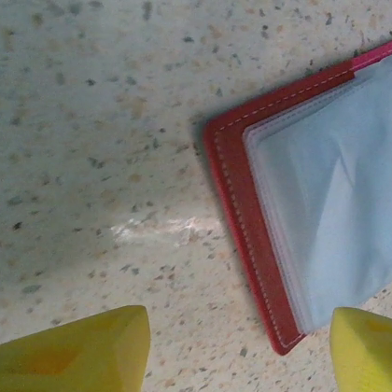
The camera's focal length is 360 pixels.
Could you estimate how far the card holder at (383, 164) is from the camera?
13.8 centimetres
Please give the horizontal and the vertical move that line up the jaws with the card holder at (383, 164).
Right 5.5 centimetres and up 1.9 centimetres
